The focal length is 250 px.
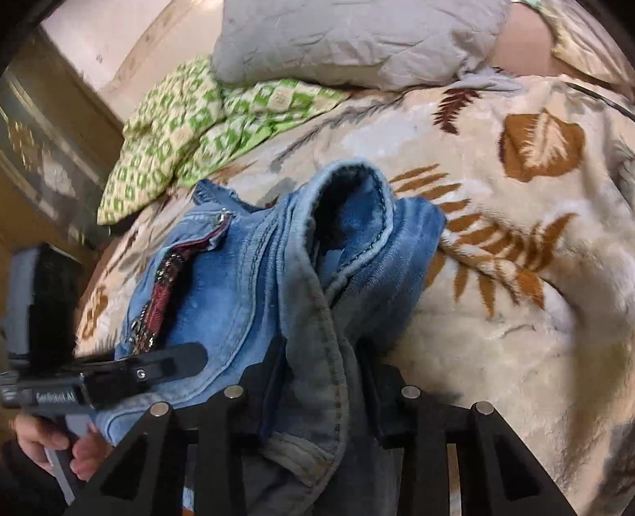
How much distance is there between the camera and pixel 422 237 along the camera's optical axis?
4.28 inches

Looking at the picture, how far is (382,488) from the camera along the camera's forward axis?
7.2 cm

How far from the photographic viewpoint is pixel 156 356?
4.18 inches

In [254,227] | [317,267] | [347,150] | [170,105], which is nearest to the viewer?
[317,267]

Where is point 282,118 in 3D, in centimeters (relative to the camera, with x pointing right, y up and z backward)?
(-5.8, 23.7, -37.7)

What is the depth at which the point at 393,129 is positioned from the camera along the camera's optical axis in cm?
23.9

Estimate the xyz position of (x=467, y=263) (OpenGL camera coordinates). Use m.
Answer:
(0.084, -0.002, -0.124)

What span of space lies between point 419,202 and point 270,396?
109 millimetres

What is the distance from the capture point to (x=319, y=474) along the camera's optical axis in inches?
2.79

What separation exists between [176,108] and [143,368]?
0.52 m

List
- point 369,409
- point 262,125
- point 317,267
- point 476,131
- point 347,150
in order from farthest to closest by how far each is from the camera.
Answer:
point 262,125
point 347,150
point 476,131
point 317,267
point 369,409

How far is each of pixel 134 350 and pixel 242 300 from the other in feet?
0.28

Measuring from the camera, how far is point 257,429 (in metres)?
0.06

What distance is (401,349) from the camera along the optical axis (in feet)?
0.38

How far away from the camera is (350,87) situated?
34.6 cm

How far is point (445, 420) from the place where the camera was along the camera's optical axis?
60 millimetres

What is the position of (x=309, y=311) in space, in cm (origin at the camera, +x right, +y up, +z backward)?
(-0.3, -2.0, -9.4)

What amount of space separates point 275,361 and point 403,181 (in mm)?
165

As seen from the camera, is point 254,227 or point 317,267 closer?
point 317,267

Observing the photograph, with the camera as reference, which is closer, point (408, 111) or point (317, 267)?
point (317, 267)

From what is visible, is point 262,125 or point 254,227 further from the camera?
point 262,125

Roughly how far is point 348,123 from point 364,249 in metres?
0.25

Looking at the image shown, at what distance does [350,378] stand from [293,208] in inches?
3.05
